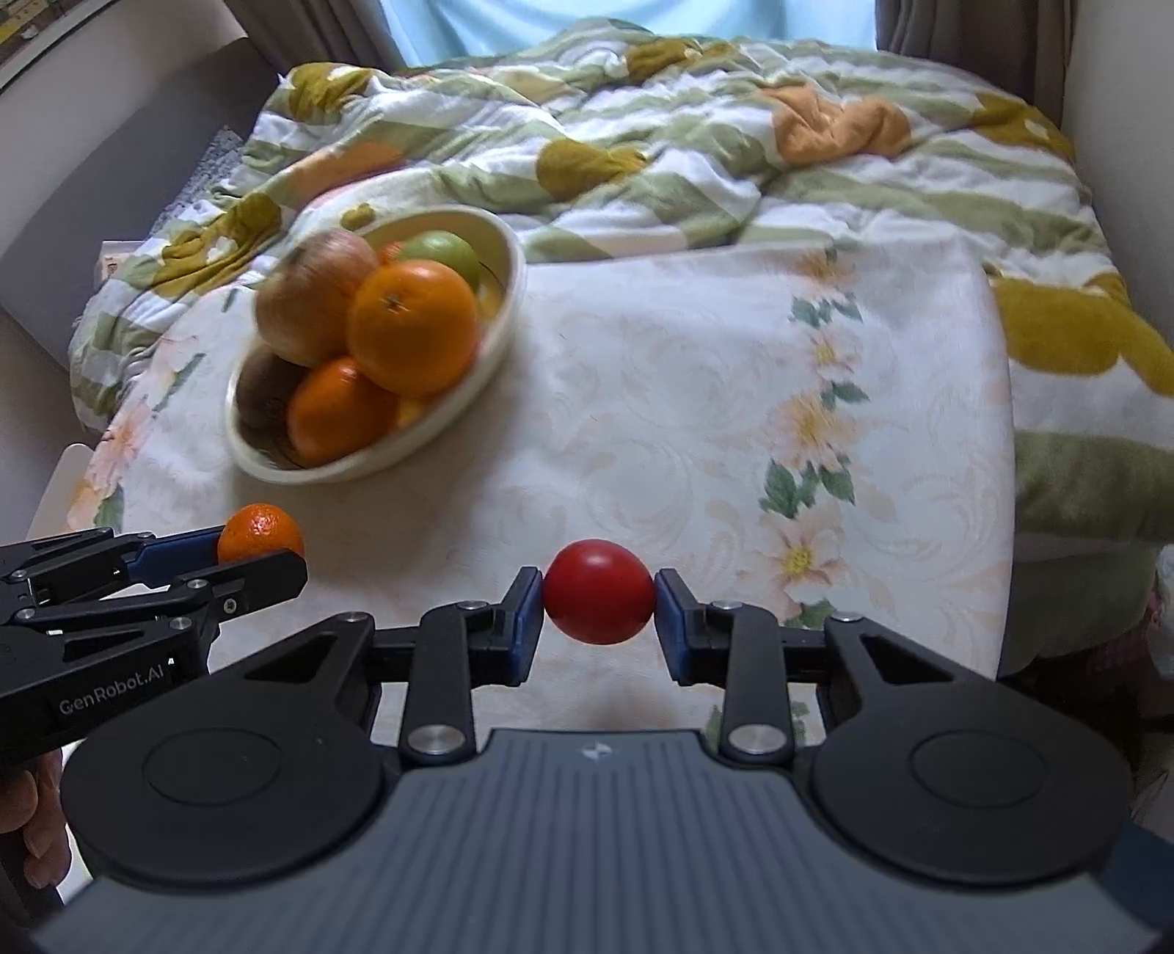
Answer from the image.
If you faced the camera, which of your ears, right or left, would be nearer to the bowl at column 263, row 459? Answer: right
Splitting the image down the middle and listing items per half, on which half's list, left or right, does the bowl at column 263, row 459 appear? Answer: left
